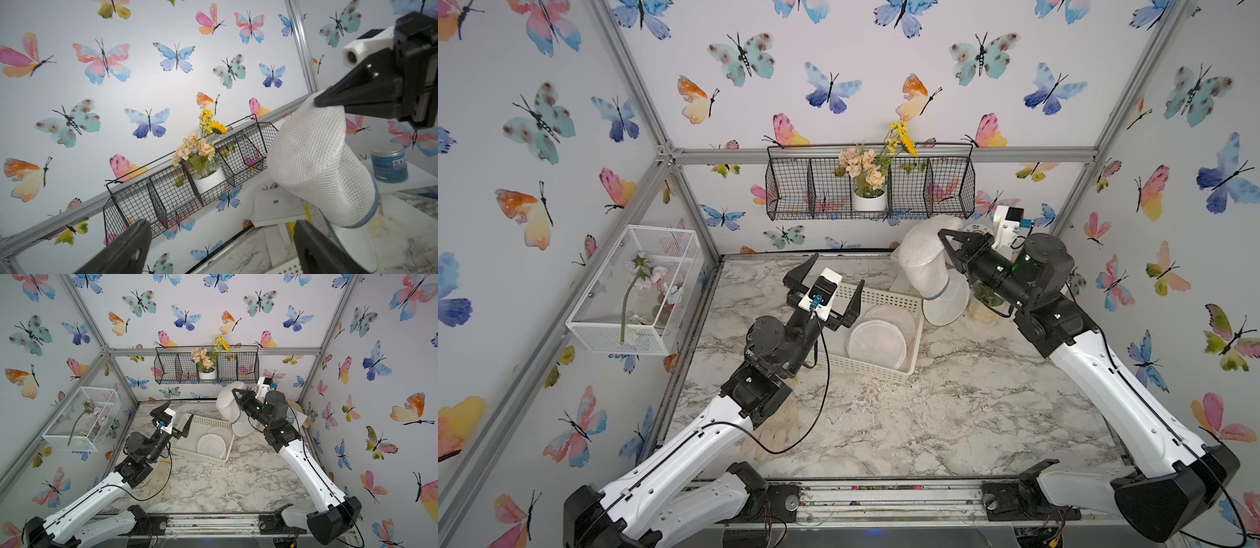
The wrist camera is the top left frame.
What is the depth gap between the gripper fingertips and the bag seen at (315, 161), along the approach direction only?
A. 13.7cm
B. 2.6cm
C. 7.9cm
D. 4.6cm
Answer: C.
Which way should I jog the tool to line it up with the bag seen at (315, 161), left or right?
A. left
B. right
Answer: B.
